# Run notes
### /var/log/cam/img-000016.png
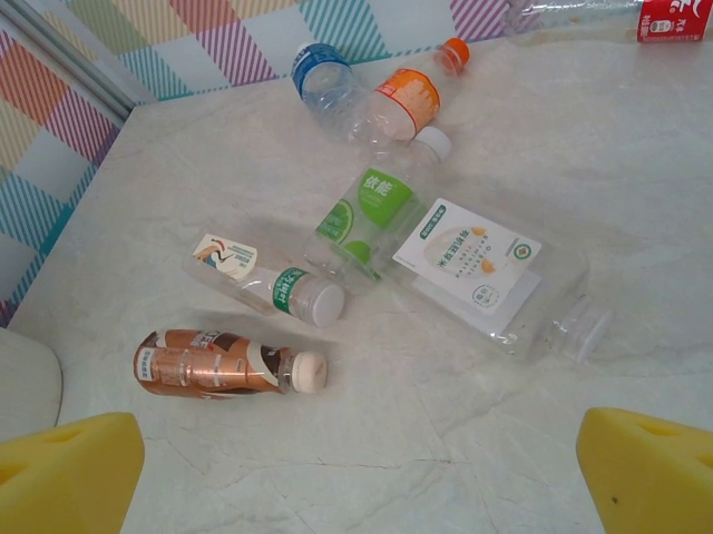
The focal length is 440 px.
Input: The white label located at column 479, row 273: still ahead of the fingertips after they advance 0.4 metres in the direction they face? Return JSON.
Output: {"value": false}
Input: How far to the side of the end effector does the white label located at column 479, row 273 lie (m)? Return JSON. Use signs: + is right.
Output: {"right_m": 0.084}
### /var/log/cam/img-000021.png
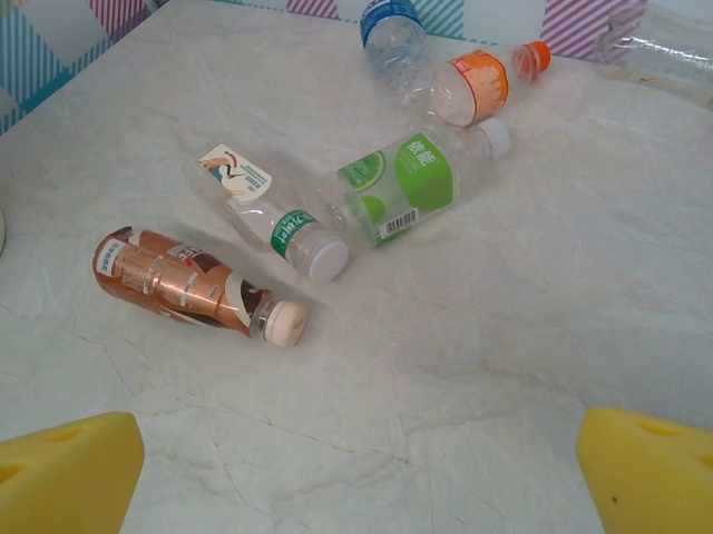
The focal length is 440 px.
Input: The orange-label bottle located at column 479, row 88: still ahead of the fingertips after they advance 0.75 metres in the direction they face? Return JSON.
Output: {"value": false}
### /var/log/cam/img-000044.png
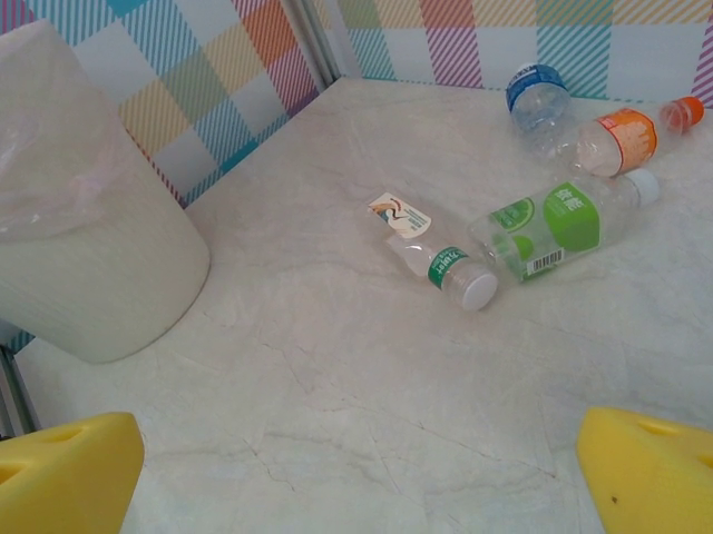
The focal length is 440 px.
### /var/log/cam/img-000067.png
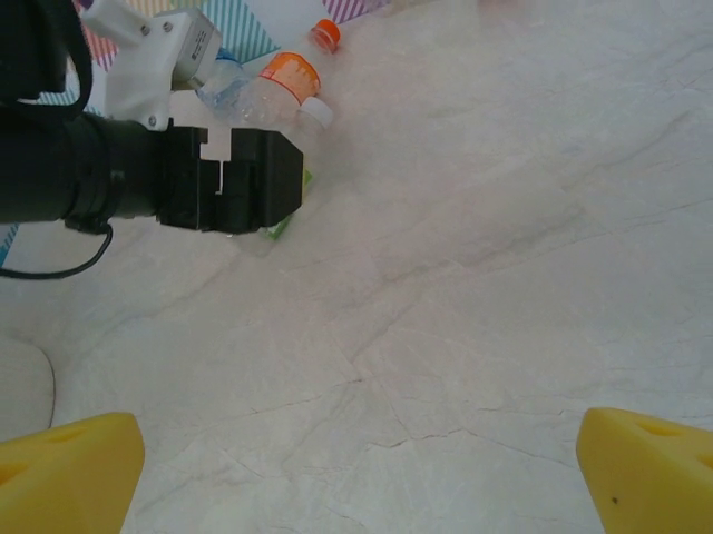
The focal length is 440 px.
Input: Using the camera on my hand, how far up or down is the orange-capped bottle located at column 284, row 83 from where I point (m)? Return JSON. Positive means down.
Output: {"down_m": -0.045}
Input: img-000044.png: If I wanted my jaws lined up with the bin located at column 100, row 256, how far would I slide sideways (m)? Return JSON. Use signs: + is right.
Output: {"right_m": -0.249}
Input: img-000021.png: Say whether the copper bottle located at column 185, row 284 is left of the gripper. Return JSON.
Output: {"value": true}
